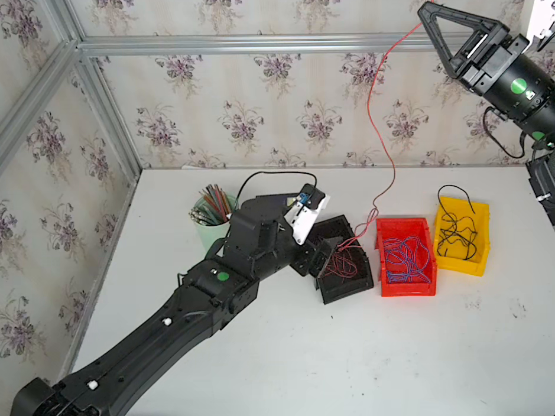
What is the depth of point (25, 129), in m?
0.769
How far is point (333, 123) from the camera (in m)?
1.172
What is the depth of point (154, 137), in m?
1.192
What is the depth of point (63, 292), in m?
0.942
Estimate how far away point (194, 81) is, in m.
1.075
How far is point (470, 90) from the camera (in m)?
0.429
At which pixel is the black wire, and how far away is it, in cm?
(457, 232), 106.8 cm
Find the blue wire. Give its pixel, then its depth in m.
(407, 259), 1.003 m
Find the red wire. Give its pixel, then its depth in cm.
(338, 263), 101.4 cm
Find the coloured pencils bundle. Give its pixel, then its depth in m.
(214, 205), 0.974 m
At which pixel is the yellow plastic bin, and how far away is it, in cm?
(462, 228), 107.7 cm
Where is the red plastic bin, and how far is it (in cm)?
(407, 257), 100.5 cm
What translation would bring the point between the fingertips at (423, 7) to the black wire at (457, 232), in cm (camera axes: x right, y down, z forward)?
22.0, 26.9, 61.7
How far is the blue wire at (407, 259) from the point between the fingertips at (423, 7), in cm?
64.7
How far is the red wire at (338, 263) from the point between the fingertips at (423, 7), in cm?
66.1
